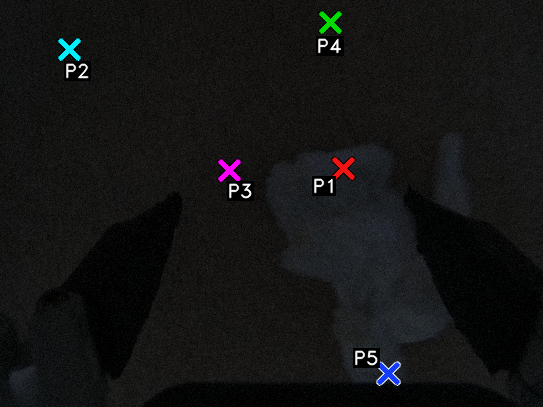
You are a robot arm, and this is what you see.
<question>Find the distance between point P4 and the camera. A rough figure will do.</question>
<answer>Somewhere near 14 cm.</answer>
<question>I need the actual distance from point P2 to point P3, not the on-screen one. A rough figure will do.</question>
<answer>They're about 10 cm apart.</answer>
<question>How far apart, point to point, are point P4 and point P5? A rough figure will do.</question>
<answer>Around 13 cm.</answer>
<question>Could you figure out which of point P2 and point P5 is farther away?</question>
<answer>Point P2, it's more distant.</answer>
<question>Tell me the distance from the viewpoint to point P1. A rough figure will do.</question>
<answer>Approximately 13 cm.</answer>
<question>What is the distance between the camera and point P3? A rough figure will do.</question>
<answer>The depth is 14 cm.</answer>
